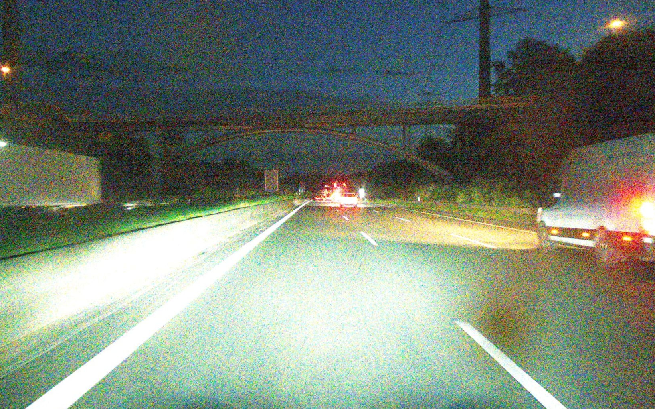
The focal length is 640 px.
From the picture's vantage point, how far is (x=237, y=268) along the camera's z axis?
12787 mm

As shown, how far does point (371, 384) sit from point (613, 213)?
10116 millimetres

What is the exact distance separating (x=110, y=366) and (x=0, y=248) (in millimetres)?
1934

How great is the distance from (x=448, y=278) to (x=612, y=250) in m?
4.41

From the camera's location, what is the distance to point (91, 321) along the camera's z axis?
754 centimetres

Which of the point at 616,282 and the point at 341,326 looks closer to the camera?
the point at 341,326

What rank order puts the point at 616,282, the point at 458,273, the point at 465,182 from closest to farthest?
the point at 616,282, the point at 458,273, the point at 465,182

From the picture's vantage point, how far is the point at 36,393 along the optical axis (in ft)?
16.2

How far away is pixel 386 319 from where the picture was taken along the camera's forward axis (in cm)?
782

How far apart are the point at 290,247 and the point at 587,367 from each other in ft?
40.7

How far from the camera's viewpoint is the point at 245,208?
28.1 m

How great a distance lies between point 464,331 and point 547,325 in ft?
3.78

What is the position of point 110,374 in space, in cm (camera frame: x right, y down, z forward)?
(-182, 136, 544)

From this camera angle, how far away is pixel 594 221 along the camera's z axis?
14.5m

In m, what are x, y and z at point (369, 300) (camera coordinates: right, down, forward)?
(0.59, 1.30, 9.19)

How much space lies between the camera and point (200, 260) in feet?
46.5

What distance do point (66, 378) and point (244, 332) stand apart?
7.04ft

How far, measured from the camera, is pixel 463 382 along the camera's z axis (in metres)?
5.25

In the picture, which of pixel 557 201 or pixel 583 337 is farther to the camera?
pixel 557 201

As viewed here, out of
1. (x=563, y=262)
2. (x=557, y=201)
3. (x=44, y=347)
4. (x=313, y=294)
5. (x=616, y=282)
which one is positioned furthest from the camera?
(x=557, y=201)

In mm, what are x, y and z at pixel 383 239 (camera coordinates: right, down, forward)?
(1859, 1104, 21248)

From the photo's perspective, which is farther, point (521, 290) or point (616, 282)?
point (616, 282)

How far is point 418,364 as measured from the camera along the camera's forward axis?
580cm
